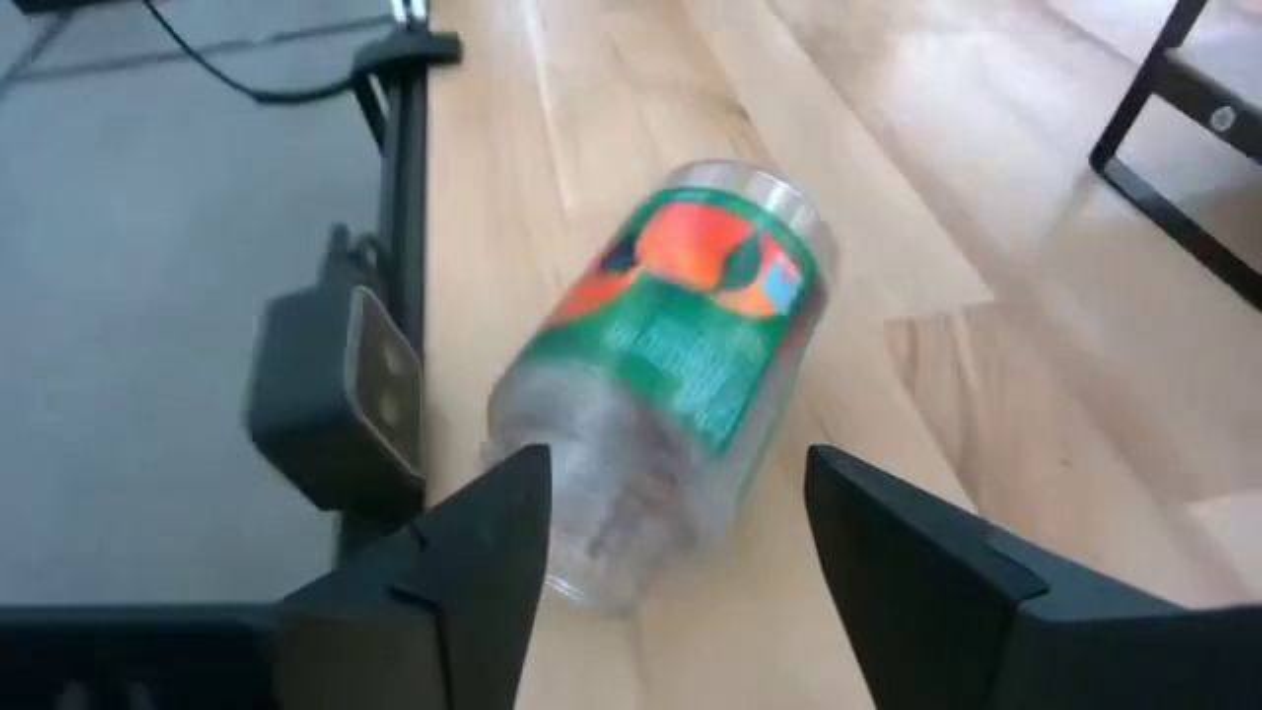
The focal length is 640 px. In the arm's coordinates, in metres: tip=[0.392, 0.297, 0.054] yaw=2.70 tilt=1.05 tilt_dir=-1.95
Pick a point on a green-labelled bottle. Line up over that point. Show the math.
Green-labelled bottle: pixel (673, 373)
Where the gripper would land: (699, 604)
Error right in the image ≈ -0.002 m
Error up in the image ≈ 0.030 m
Image right, in the arm's axes = (cos(yaw), sin(yaw)) = (cos(2.70), sin(2.70)) = (-0.904, 0.427)
Image up, in the arm's axes = (-sin(yaw), cos(yaw)) = (-0.427, -0.904)
Move = error right * image right + error up * image up = -0.002 * (-0.904, 0.427) + 0.030 * (-0.427, -0.904) = (-0.011, -0.028) m
Target = tip + move = (0.392, 0.297) + (-0.011, -0.028) = (0.381, 0.269) m
Length of the move = sqrt((-0.011)^2 + (-0.028)^2) = 0.030 m
Lined up already (within 0.02 m)? 0.030 >= 0.02, so no
